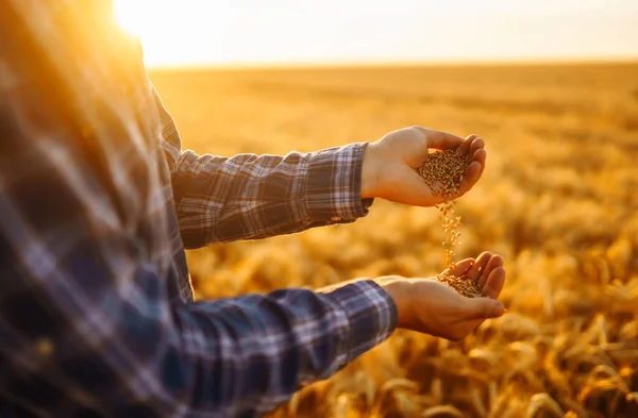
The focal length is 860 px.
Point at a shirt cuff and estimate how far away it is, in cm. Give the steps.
Pixel: (364, 316)
Edge pixels: (361, 354), (366, 280)
Apparent size = sqrt((366 - 361)**2 + (354 - 280)**2) = 74 px
Physical size ~ 9.5 cm
Depth = focal length * physical size / apparent size = 860 * 9.5 / 74 = 110.4 cm
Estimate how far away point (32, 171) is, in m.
0.923
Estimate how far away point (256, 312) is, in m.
1.055
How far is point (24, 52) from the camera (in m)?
0.933
